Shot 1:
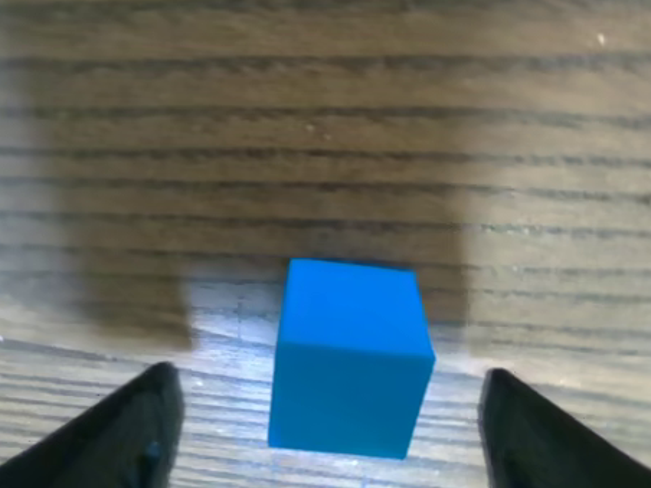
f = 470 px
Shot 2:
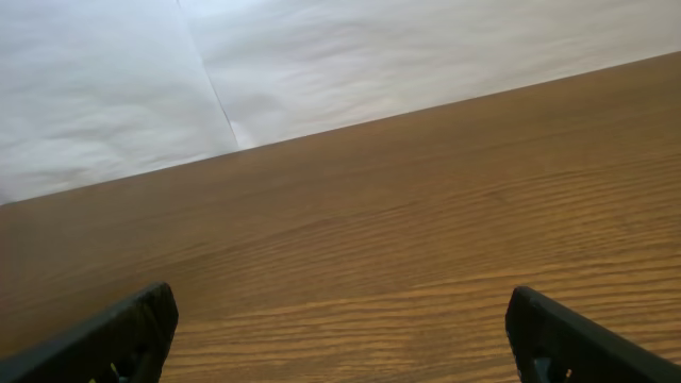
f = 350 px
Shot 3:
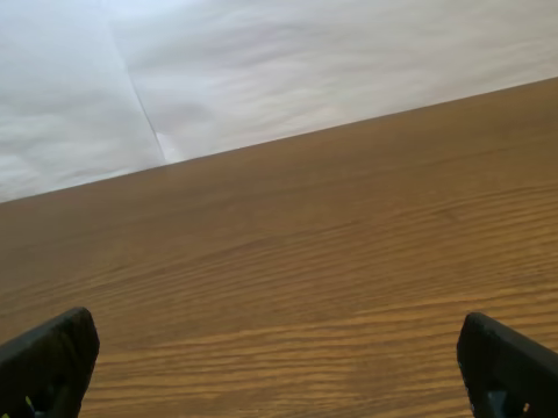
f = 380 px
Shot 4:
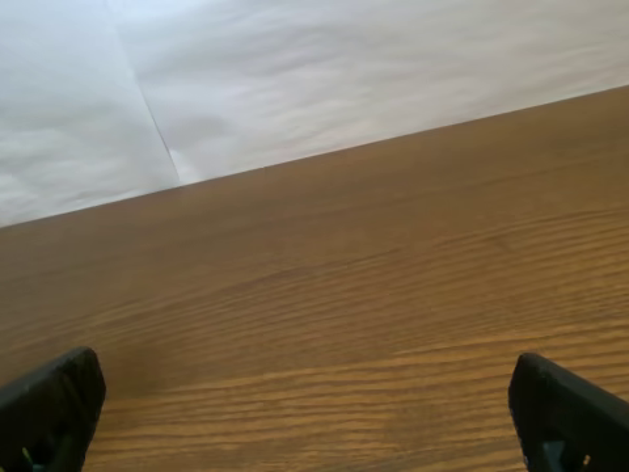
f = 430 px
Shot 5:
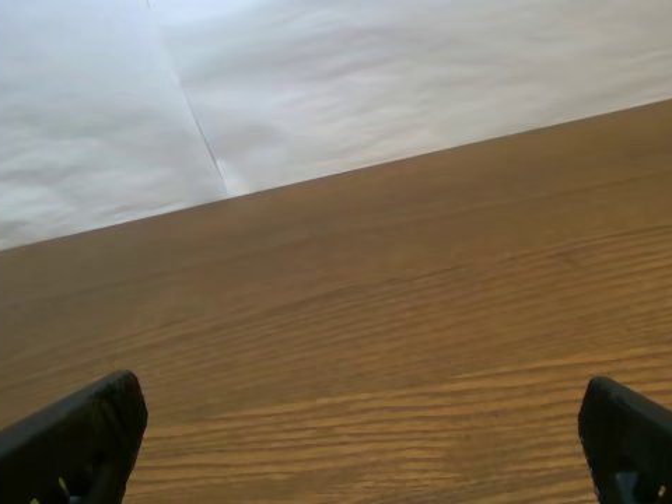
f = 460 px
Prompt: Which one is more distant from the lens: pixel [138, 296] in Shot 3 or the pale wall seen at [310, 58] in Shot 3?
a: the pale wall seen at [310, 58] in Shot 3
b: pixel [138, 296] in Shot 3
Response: a: the pale wall seen at [310, 58] in Shot 3

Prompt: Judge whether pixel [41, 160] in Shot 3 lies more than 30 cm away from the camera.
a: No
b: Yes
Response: b: Yes

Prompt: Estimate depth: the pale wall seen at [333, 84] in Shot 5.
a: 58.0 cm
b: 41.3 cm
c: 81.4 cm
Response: a: 58.0 cm

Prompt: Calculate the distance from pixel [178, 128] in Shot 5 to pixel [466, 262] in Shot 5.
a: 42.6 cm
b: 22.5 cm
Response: a: 42.6 cm

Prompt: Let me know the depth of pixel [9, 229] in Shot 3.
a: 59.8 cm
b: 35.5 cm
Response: a: 59.8 cm

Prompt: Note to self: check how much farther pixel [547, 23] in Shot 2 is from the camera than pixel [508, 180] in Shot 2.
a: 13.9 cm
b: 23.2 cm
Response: a: 13.9 cm

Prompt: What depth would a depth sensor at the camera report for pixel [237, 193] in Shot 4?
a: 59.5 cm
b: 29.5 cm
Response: a: 59.5 cm

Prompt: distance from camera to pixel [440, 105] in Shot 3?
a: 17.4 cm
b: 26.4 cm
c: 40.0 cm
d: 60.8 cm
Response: d: 60.8 cm

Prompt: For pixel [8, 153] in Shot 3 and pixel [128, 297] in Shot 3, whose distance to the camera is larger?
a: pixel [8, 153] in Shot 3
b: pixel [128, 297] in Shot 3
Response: a: pixel [8, 153] in Shot 3

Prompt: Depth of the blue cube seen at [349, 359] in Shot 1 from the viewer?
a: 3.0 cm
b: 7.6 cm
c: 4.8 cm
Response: b: 7.6 cm

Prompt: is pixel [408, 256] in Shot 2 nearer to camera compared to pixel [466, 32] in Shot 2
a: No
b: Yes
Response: b: Yes

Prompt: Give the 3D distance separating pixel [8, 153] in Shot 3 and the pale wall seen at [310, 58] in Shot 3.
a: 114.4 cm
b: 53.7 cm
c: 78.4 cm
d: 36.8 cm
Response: b: 53.7 cm

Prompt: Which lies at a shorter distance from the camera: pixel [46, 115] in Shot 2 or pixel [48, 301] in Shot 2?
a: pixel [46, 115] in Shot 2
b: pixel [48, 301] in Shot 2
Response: b: pixel [48, 301] in Shot 2

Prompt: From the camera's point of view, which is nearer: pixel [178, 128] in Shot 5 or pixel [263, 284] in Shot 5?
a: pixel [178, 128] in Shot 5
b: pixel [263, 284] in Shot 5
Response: b: pixel [263, 284] in Shot 5

